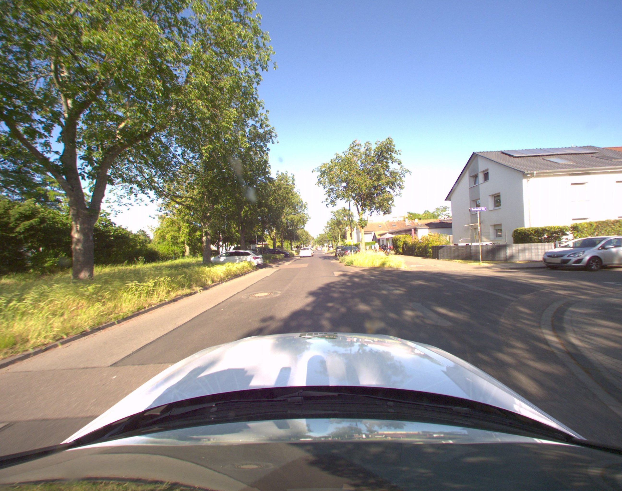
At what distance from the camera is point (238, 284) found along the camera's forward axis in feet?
33.6

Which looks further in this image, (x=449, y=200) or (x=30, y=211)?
(x=449, y=200)

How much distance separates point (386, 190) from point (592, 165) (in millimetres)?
16117

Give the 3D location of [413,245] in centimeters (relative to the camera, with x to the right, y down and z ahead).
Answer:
(970, 11, 2291)

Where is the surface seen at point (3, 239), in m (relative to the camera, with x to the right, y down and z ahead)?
(-16.92, -0.25, 12.62)

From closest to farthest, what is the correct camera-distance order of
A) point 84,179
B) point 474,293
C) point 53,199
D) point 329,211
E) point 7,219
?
point 474,293, point 84,179, point 7,219, point 53,199, point 329,211

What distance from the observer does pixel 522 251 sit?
14.0 m

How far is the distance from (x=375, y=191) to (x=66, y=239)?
2082 cm

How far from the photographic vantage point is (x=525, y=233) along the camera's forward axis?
16.7 meters

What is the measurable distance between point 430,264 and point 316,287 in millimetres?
9800

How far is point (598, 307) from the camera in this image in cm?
504

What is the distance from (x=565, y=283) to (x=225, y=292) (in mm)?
11450

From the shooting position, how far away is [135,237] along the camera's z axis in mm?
21356

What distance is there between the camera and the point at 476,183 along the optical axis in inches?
963

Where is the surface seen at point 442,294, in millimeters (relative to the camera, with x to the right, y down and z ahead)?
(3538, 1395, 6498)

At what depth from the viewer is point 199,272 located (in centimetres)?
993

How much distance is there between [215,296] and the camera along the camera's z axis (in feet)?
25.2

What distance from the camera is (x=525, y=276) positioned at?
8.94m

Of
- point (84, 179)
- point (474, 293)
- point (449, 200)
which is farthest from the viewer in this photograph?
point (449, 200)

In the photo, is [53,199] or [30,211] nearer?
[30,211]

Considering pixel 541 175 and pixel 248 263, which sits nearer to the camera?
pixel 248 263

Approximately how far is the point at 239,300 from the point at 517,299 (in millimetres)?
7351

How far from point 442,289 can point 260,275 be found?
9296mm
